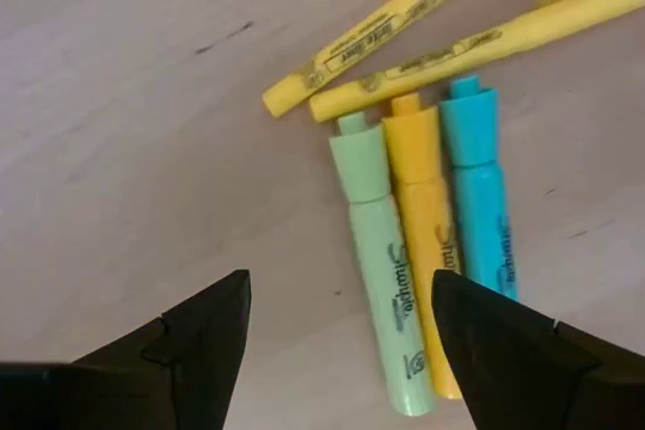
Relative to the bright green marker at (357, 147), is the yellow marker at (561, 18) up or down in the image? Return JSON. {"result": "up"}
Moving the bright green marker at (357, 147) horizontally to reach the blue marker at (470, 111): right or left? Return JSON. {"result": "right"}
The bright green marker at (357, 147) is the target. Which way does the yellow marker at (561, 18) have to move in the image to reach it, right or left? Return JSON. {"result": "left"}
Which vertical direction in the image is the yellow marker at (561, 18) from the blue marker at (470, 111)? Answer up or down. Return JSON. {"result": "up"}
